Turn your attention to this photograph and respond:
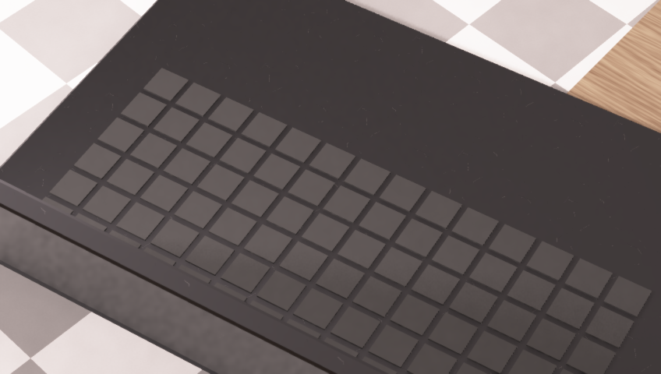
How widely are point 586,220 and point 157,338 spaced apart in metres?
0.205

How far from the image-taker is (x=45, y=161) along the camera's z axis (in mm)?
777

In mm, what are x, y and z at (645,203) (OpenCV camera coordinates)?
(146, 8, 761)

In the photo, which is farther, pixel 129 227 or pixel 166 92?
pixel 166 92

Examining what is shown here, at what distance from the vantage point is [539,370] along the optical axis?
2.306 feet

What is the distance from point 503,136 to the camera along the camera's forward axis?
0.787m

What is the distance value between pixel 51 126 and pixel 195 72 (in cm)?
7.6

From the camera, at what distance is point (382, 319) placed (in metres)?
0.721

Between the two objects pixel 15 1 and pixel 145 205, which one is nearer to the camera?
pixel 145 205

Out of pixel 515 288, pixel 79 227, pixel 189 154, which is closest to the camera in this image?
pixel 79 227

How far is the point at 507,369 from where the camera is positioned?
70.4cm

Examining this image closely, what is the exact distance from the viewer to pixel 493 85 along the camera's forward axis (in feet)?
2.651

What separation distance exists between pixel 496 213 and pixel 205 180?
0.136m

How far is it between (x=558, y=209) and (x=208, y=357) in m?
0.194

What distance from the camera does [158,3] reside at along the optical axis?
84.3cm

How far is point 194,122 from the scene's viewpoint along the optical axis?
79.1 centimetres

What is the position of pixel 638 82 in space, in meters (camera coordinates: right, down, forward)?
(0.154, -0.052, 0.825)

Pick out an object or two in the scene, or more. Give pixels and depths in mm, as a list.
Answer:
- laptop (340, 201): 761 mm
